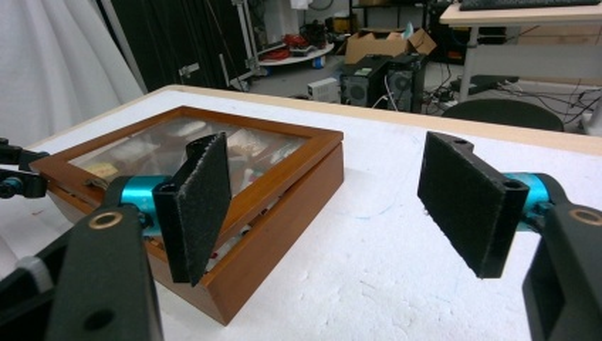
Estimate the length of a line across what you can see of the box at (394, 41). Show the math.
True size ≈ 67.4 cm
Endpoints: (346, 47), (429, 37)
Size in the image = √((429 − 346)² + (47 − 37)²) = 84 px
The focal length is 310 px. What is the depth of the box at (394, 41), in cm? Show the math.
Depth = focal length × true size / size in the image = 310 × 67.4 / 84 = 248.7 cm
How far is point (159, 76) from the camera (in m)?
1.92
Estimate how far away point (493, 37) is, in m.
2.35
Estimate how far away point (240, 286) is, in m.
0.23
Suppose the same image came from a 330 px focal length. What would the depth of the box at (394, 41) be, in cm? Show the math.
Depth = focal length × true size / size in the image = 330 × 67.4 / 84 = 264.8 cm
